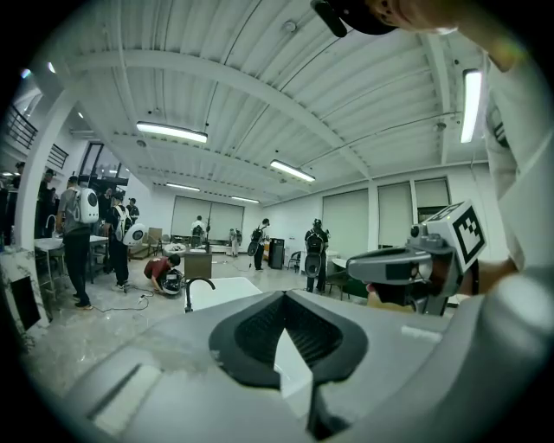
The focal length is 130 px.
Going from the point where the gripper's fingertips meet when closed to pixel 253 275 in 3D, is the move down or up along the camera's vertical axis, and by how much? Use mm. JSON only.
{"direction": "down", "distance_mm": 1397}

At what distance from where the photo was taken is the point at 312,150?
2357mm

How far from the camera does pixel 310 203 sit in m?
4.407

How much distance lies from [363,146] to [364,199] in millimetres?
1487

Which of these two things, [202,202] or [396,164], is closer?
[396,164]

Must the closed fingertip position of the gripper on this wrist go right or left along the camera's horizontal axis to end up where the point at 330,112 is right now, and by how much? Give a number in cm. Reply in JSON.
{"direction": "right", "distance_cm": 66.3}

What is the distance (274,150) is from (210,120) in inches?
51.61

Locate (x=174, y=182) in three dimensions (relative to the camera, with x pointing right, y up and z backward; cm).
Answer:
(-367.2, 140.2, -362.1)

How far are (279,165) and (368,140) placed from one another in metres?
1.699

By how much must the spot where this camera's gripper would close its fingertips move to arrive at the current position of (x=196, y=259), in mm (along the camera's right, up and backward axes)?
(-1442, -539, -1807)

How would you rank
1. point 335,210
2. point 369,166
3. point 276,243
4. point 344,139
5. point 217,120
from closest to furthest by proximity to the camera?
point 217,120 → point 344,139 → point 369,166 → point 335,210 → point 276,243

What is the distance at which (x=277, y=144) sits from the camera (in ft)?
7.417

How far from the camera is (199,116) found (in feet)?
4.837

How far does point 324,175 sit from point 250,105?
250.5 centimetres

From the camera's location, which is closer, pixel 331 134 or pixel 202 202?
pixel 331 134

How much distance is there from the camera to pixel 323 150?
2.306 m

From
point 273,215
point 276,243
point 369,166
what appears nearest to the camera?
point 369,166

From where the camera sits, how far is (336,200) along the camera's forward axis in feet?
12.290

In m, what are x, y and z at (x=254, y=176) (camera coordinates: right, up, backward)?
(-0.827, 1.449, -3.842)

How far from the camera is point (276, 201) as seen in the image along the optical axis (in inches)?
219.97

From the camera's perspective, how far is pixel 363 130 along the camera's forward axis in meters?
1.604

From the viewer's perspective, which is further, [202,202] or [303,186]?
[202,202]

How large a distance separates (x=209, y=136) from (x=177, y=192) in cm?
368.1

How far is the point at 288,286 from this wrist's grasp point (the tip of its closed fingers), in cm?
315.6

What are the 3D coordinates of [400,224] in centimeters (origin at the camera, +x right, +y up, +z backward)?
(258.7, -1.4, -227.5)

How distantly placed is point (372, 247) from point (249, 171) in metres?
3.446

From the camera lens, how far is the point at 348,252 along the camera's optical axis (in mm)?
3260
